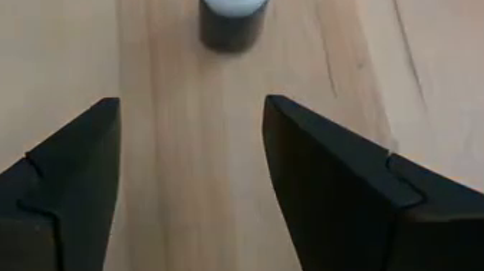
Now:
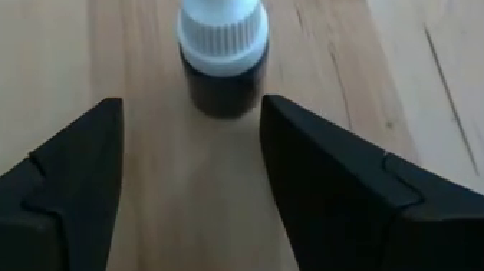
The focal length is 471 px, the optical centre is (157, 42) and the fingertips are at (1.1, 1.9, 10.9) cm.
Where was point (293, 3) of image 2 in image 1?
out of view
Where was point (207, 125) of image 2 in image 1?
[215, 62]
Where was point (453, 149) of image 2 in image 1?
[407, 88]
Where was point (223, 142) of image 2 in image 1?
[229, 76]
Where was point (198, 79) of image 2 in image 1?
[210, 19]
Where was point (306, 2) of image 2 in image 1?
out of view
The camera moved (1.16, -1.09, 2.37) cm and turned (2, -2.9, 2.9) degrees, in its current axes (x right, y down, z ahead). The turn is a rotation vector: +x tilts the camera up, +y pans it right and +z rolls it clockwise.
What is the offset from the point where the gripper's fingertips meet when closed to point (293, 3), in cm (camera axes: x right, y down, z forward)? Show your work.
Match in image 1: out of view, so can't triangulate
Estimated depth ≈ 12.4 cm
Right of the camera = (x - centre x) × depth / focal length = (293 - 157) × 12.4 / 471 = 3.6 cm
Down from the camera = (y - centre y) × depth / focal length = (3 - 42) × 12.4 / 471 = -1.0 cm
From the fingertips = (right, down, depth) - fingertips = (3.6, -1.0, 12.4) - (1.1, 1.9, 10.9) = (2.5, -2.9, 1.5) cm
Would the fingertips close on that exact spot? no
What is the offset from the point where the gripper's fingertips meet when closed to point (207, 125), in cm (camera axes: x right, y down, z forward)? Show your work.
Match in image 1: (215, 62)
Lens distortion: small
Without the rotation = (215, 62) rotated by (-2, 2.9, -2.9) degrees = (241, 75)
Disparity in y = 75 - 125 = -50 px
Pixels from centre = 75 - 42 = 33 px
Depth = (focal length × move down - pixels from centre × move ahead) / disparity = (471 × (-1.09) - 33 × 2.37) / (-50) = (-513.39 - 78.21) / (-50) = -591.6 / (-50) = 11.8 cm
Right of the camera = (x - centre x) × depth / focal length = (207 - 157) × 11.8 / 471 = 1.3 cm
Down from the camera = (y - centre y) × depth / focal length = (125 - 42) × 11.8 / 471 = 2.1 cm
From the fingertips = (right, down, depth) - fingertips = (1.3, 2.1, 11.8) - (1.1, 1.9, 10.9) = (0.2, 0.2, 0.9) cm
Would the fingertips close on that exact spot? maybe
